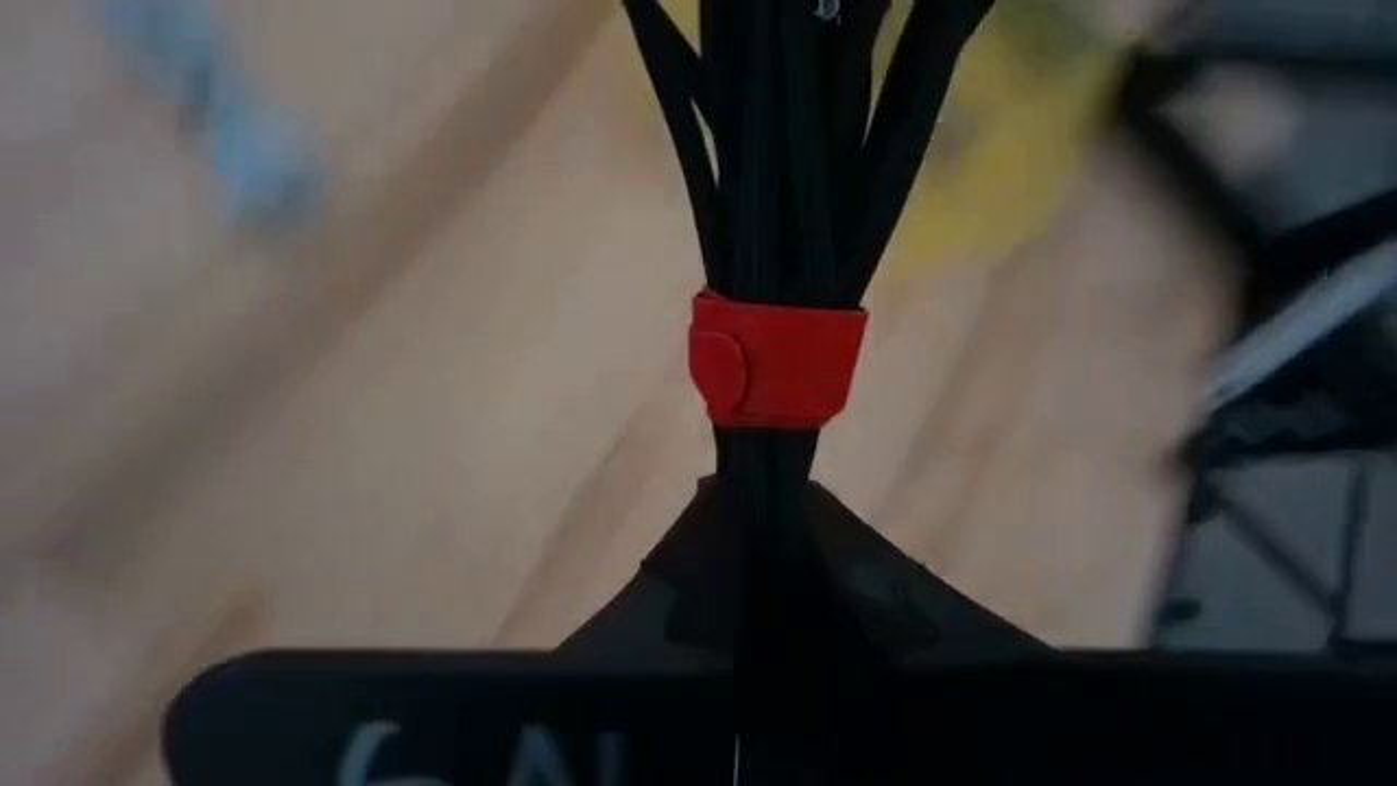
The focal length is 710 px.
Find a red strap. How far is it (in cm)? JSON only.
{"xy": [773, 352], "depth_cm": 8.8}
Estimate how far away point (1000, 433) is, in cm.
40.7
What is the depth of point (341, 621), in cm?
25.4
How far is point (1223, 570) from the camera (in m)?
0.48
